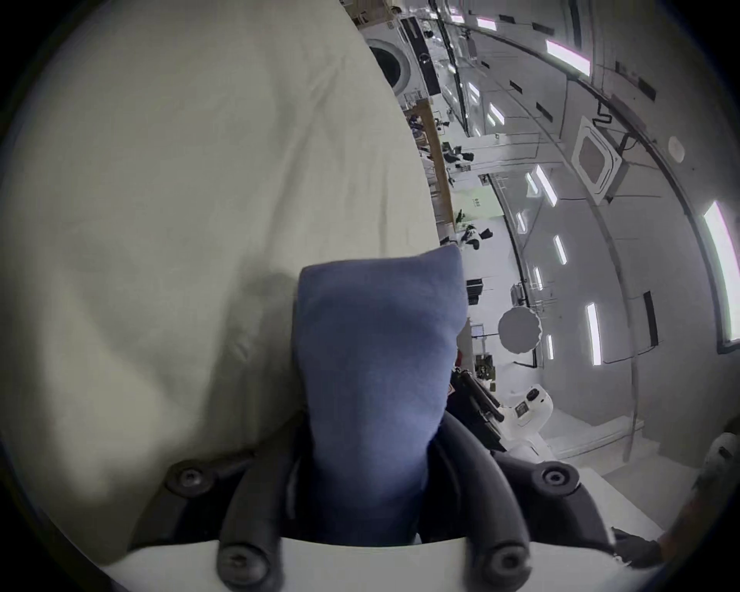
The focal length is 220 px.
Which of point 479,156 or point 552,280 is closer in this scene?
point 479,156

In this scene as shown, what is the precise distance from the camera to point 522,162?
5.082 meters

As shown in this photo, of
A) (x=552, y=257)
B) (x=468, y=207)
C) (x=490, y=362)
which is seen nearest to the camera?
(x=468, y=207)

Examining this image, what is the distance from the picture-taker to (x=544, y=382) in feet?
21.870

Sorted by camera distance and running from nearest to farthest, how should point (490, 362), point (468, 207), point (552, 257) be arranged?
point (468, 207) → point (552, 257) → point (490, 362)

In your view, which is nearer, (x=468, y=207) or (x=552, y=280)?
(x=468, y=207)

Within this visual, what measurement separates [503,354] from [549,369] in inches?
83.37

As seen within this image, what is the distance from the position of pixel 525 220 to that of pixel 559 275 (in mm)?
2889

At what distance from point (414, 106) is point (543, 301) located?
29.364 feet

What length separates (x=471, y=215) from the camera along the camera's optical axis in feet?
15.335

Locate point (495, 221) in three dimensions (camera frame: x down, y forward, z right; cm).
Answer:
(-338.8, 853.5, 563.7)

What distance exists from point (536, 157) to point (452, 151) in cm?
399.9

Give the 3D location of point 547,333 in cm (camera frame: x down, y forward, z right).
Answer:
(145.6, 675.4, 701.3)

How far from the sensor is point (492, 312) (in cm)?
817.9

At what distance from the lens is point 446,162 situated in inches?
146.51

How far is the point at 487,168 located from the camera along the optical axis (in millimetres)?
5617

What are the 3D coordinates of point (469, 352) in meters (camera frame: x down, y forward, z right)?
(0.930, 3.308, 1.629)

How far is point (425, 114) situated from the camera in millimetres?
1147

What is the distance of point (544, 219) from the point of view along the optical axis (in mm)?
6476

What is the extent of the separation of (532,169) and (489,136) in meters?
1.855

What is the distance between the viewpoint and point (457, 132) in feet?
18.480

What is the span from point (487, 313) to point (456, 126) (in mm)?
7258

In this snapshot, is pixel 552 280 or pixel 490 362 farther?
pixel 490 362
